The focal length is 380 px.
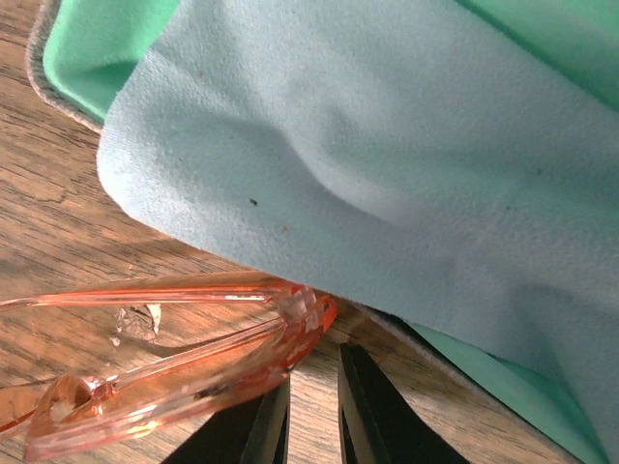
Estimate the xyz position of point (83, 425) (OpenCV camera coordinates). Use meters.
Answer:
(-0.073, 0.063, 0.121)

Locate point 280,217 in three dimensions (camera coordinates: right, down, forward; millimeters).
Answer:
(-5, -3, 73)

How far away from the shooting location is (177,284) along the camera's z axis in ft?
0.34

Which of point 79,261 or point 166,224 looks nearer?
point 166,224

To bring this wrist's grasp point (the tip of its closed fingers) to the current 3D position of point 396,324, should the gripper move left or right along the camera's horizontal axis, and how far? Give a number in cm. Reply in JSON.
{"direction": "right", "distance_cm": 1.7}

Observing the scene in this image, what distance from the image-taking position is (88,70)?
0.261ft

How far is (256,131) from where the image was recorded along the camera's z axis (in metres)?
0.08

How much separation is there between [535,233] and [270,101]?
0.06m

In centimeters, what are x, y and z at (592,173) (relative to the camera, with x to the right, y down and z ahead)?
(5.4, -1.1, 7.0)

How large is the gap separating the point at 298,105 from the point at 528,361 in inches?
2.79

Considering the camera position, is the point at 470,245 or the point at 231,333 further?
the point at 231,333

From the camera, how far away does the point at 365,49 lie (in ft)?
0.24

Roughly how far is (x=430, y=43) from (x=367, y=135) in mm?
21

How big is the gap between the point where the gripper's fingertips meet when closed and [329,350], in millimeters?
6

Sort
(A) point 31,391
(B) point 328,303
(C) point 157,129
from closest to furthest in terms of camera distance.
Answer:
(C) point 157,129 < (B) point 328,303 < (A) point 31,391

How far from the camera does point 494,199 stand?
0.07 m

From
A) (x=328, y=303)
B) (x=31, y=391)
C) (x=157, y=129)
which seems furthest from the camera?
(x=31, y=391)

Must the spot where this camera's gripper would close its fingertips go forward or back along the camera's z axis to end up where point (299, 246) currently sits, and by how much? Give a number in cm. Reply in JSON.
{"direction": "back", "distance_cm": 2.2}

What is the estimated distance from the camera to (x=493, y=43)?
0.07 meters

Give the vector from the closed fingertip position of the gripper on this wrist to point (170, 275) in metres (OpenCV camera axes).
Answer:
(-0.039, -0.022, 0.008)

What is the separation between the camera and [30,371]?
0.12m

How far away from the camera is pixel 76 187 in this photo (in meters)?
0.10

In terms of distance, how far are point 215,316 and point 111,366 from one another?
0.04 meters

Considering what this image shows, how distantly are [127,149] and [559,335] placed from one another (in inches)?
3.67

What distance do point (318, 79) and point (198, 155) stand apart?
28 mm

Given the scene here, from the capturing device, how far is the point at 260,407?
6.5cm
